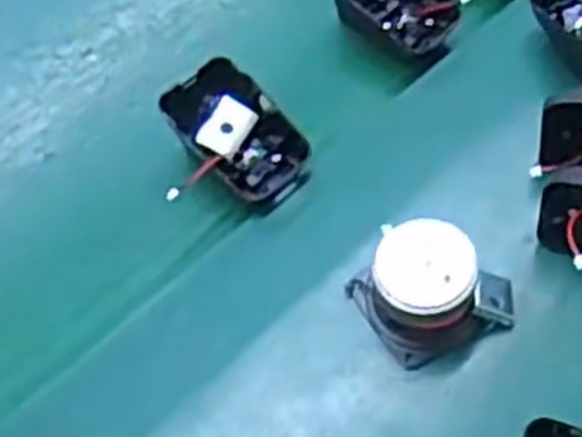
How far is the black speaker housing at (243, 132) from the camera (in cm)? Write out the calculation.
Endpoints: (176, 84), (281, 202)
Real span ≈ 7.6 cm
Apparent span = √((281 − 176)² + (202 − 84)²) = 158 px
Focal length ≈ 990 px
Distance = focal length × real span ÷ apparent span = 990 × 7.6 ÷ 158 = 47.6 cm
